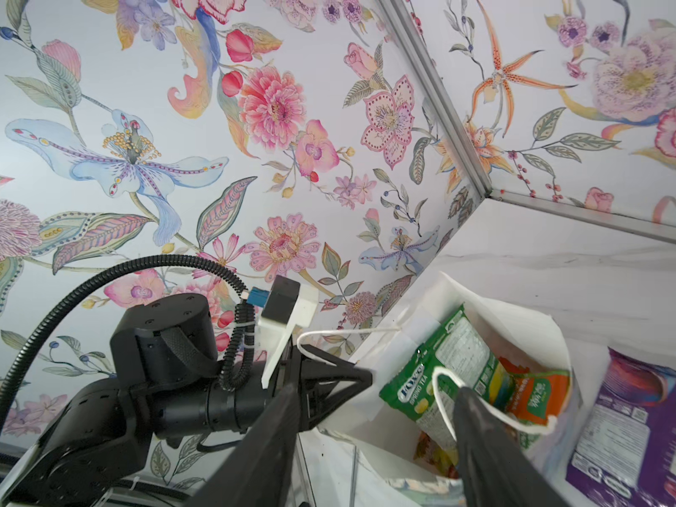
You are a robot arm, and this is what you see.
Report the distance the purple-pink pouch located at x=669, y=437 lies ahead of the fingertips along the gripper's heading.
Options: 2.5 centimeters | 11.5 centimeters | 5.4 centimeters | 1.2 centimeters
11.5 centimeters

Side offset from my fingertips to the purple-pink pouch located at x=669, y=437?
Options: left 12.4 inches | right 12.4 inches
right 12.4 inches

